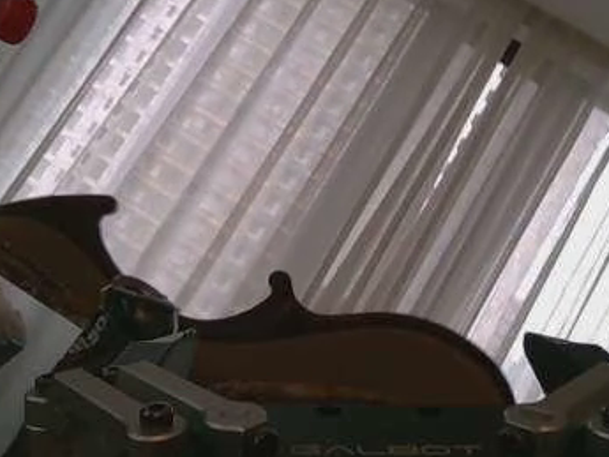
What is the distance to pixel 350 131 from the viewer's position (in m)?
2.591

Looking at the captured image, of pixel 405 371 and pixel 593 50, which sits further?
pixel 593 50

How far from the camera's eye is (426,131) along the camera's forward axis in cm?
258.8

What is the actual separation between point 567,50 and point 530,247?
31.29 inches

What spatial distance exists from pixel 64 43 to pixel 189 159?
694mm

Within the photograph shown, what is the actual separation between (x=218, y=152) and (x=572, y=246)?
4.482 ft

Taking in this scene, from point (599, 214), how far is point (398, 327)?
1.116 metres

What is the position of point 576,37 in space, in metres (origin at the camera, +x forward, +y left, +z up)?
(2.620, -1.067, 0.748)

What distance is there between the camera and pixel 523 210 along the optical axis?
2550 millimetres

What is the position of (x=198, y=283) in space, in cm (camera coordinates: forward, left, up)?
(253.9, 38.1, -19.5)

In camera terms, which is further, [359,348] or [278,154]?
[278,154]

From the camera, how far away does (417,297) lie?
2.521 m

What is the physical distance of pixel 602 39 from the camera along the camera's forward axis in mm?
2412

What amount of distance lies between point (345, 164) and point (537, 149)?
735 millimetres

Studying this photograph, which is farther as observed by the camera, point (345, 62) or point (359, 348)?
point (345, 62)

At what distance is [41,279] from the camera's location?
1.753 m

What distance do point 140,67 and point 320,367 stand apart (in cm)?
142.9

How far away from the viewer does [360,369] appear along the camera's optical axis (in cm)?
185.2

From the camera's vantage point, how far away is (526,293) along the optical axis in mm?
2514

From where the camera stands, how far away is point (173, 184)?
101.70 inches

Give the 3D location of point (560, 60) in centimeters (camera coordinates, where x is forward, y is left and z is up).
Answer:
(261.1, -99.8, 65.4)
